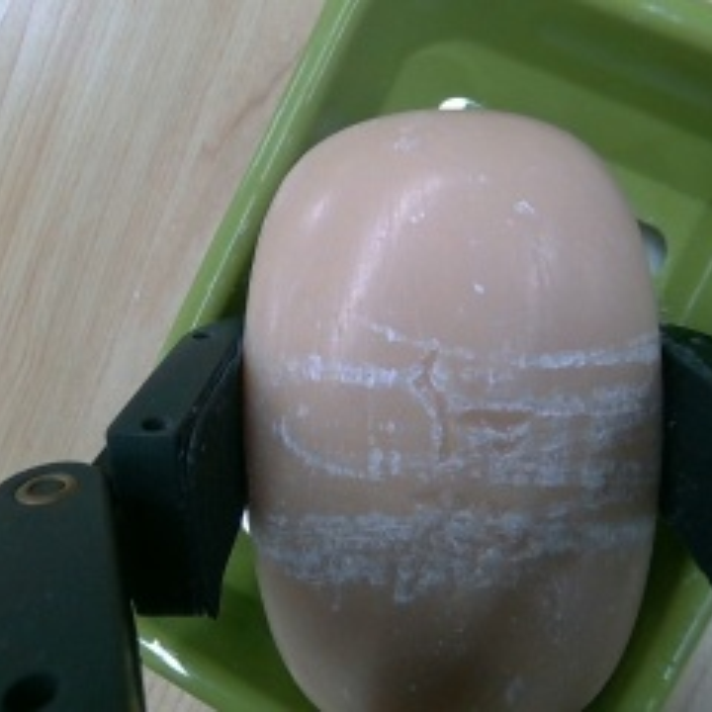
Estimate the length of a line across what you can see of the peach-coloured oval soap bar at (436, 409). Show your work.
Actual span ≈ 4.8 cm
Edges: (247, 409), (657, 409)
Span in pixels = 657 − 247 = 410 px
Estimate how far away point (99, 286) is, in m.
0.141
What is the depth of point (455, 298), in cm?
6.8
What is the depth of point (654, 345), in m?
0.075
